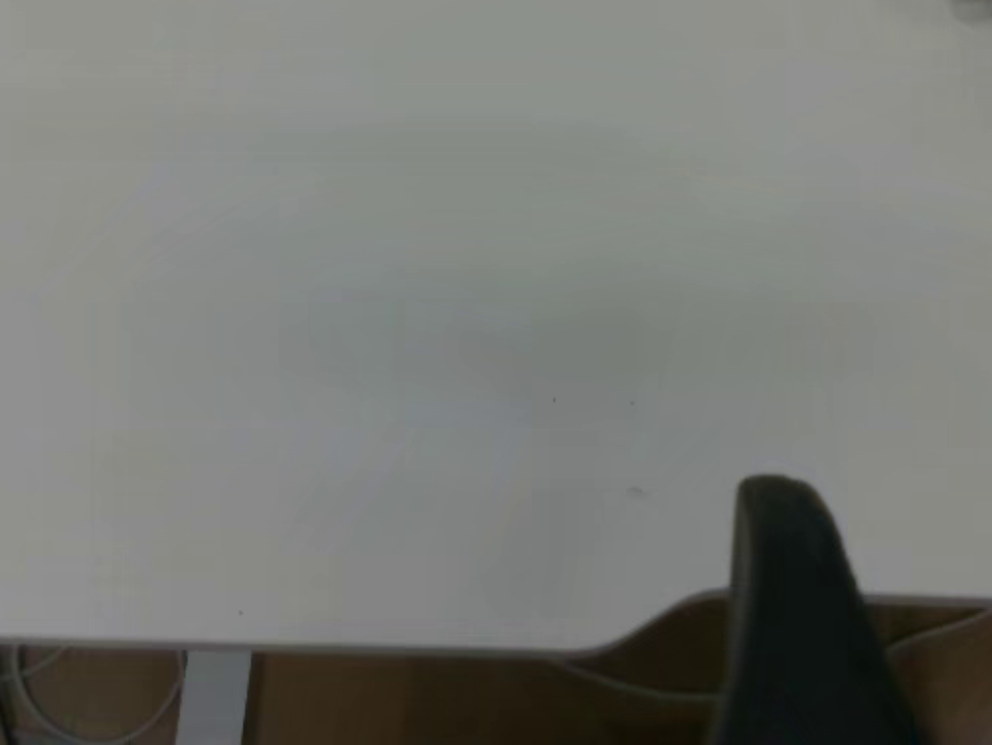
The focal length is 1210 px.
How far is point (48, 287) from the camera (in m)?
0.502
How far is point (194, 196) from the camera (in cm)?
52.5
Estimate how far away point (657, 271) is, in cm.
52.5
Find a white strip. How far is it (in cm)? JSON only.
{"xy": [212, 696], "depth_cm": 115.1}
